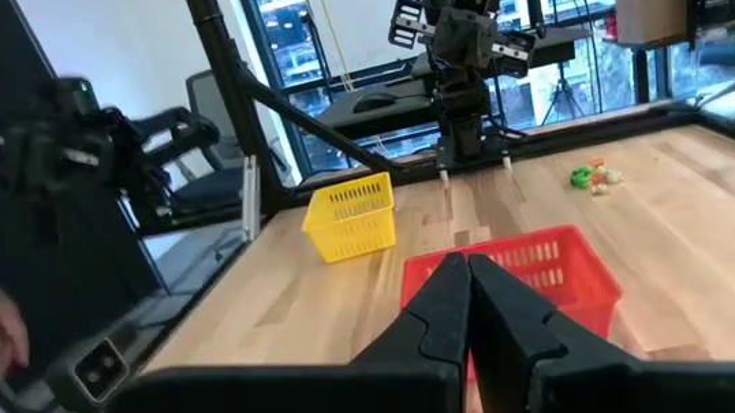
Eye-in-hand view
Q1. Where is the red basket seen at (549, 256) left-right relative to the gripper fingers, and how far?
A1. 9.4 cm to the right, more or less.

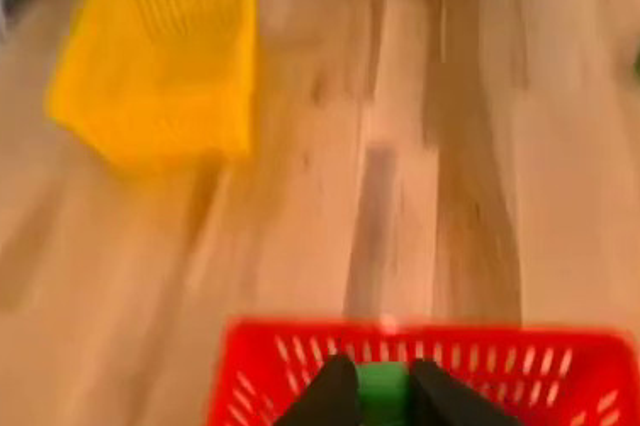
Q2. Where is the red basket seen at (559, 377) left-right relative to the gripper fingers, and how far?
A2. 7.7 cm to the right, more or less.

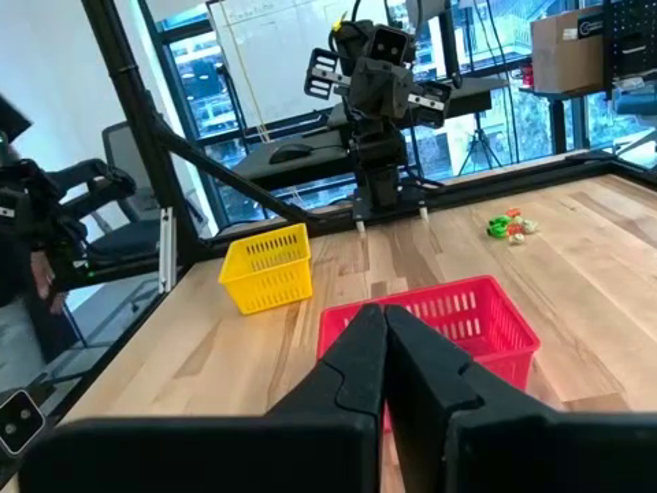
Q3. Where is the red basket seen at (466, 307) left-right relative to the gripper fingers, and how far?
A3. 9.4 cm to the right, more or less.

